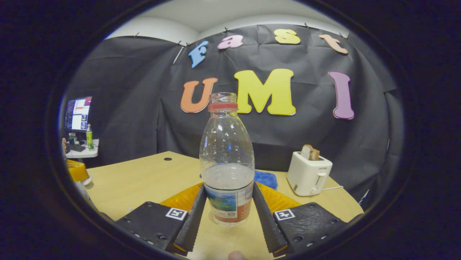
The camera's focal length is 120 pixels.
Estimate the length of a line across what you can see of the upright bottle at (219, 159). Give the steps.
True size ≈ 5.5 cm
Edges: (200, 160), (254, 158)
Size in the image = √((254 − 200)² + (160 − 158)²) = 54 px
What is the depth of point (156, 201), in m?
0.26
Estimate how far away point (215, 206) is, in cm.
11.3
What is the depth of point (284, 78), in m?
0.56
